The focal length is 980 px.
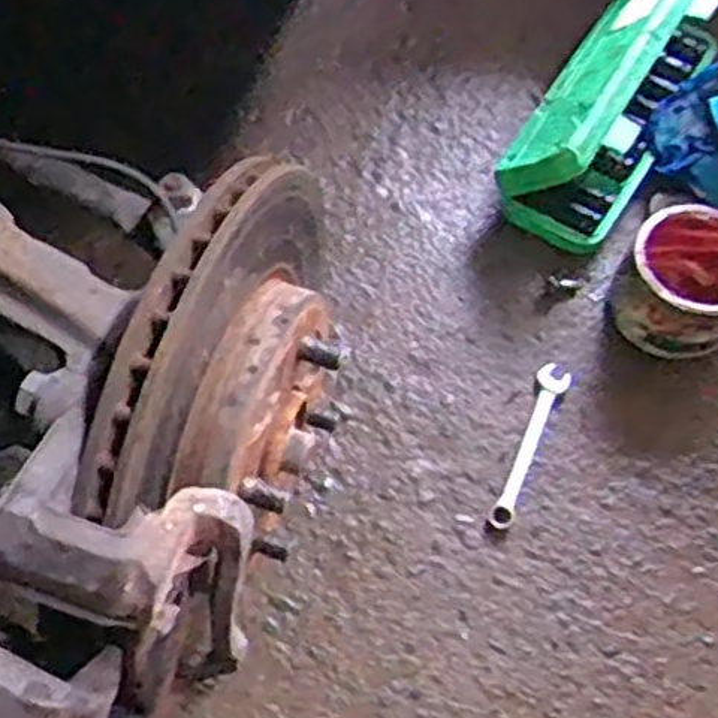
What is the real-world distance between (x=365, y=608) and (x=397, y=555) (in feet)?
0.153

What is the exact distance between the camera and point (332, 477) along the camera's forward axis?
76.6cm

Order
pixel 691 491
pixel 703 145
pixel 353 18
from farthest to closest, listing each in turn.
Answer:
1. pixel 353 18
2. pixel 703 145
3. pixel 691 491

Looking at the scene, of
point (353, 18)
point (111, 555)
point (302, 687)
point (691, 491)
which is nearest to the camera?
point (111, 555)

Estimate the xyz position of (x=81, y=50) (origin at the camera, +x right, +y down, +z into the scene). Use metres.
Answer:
(-0.208, -0.232, 0.723)

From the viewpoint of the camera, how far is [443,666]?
0.708 meters

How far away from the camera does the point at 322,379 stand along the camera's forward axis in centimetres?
79.6

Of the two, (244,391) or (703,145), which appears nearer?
(244,391)

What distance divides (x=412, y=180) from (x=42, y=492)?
2.077ft

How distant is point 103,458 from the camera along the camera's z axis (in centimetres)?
33.5

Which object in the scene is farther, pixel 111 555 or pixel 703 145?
pixel 703 145

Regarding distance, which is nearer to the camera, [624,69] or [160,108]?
[160,108]

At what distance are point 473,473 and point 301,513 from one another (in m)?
0.140

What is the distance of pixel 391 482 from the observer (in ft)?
2.522

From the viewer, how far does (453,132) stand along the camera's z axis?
92.8 centimetres

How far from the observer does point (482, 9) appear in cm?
96.2

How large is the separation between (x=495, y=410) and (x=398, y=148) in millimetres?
275

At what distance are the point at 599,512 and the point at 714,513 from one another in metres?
0.090

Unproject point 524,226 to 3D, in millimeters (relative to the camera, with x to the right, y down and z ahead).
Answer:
(144, -116, 865)

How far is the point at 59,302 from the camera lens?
14.86 inches

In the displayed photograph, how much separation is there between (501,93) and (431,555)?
0.458 m

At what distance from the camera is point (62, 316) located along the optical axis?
37.9 cm

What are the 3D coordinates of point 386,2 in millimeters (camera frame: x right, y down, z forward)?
(27, -354, 975)
